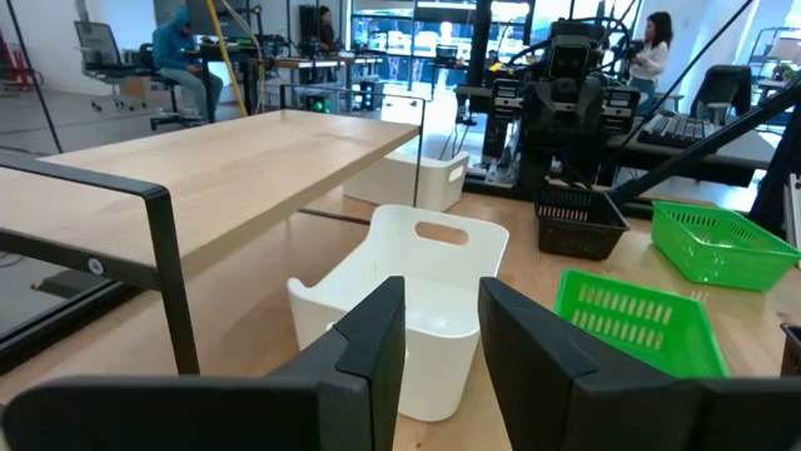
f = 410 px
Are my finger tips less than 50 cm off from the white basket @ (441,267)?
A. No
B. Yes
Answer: B. Yes
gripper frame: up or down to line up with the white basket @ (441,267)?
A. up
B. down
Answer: B. down
